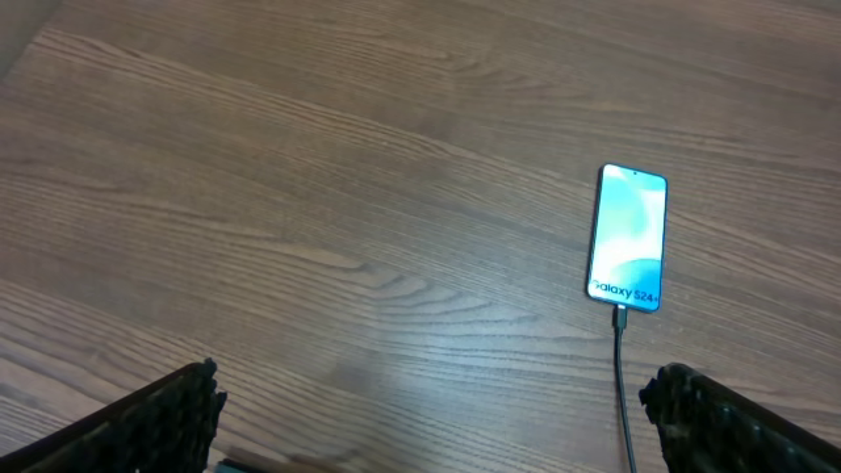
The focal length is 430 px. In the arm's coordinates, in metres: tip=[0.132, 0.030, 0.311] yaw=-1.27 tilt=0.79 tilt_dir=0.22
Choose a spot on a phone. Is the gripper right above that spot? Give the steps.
Phone: pixel (628, 230)
Going straight down, the gripper lands at: (390, 383)
Error right in the image: about 0.251 m
Error up in the image: about 0.158 m
Image right, in the arm's axes = (cos(yaw), sin(yaw)) = (cos(-1.27), sin(-1.27)) = (0.296, -0.955)
Image up, in the arm's axes = (-sin(yaw), cos(yaw)) = (0.955, 0.296)
Move = error right * image right + error up * image up = 0.251 * (0.296, -0.955) + 0.158 * (0.955, 0.296) = (0.225, -0.193) m
Goal = tip + move = (0.132, 0.030) + (0.225, -0.193) = (0.357, -0.163) m
Distance to move = sqrt(0.225^2 + (-0.193)^2) = 0.296 m
Lined up (within 0.02 m)? 0.296 >= 0.02, so no
